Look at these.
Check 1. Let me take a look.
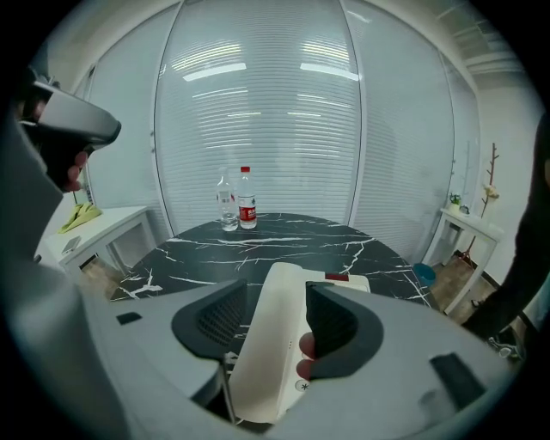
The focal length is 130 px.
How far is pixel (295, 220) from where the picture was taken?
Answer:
56.0 centimetres
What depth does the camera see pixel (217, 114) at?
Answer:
48.5 centimetres
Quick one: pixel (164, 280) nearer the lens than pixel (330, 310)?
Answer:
no
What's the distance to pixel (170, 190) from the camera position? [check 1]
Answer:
62.0 centimetres
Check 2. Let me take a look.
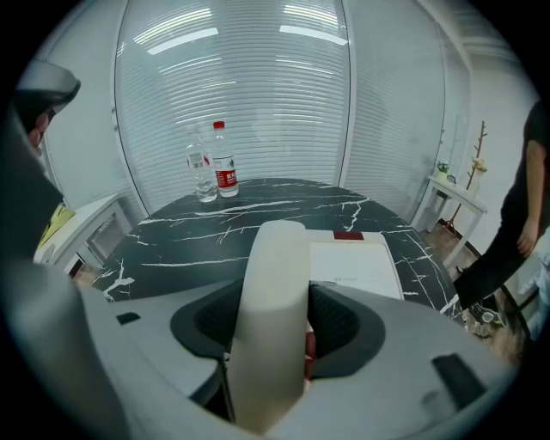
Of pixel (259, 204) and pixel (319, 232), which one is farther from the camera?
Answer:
pixel (259, 204)
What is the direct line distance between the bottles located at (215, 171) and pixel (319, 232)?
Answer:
35.2 centimetres
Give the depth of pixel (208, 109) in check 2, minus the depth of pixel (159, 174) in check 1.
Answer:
-17.2 centimetres
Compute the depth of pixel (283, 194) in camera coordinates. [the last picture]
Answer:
40.9 centimetres
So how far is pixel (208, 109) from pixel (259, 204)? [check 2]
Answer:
44.9 centimetres
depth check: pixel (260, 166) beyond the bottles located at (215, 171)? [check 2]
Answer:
yes
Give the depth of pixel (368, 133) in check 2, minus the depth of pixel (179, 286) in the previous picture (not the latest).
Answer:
28.1 centimetres
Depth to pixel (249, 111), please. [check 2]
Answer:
42.3 centimetres
